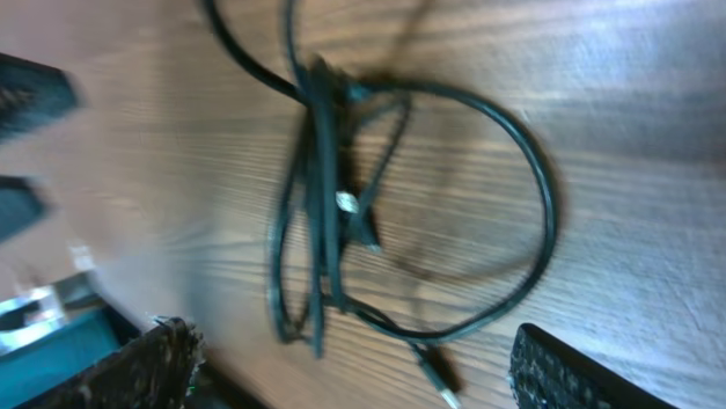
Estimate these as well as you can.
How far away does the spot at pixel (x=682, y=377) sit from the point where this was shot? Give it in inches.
5.1 inches

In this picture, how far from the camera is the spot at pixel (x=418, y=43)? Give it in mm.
153 millimeters

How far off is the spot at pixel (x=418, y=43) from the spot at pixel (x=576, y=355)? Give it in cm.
12.5 centimeters

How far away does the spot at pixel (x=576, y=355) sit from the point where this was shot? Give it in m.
0.075 meters

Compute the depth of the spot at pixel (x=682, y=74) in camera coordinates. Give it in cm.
10.5 centimeters

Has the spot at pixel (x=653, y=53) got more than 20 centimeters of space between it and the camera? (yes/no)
no

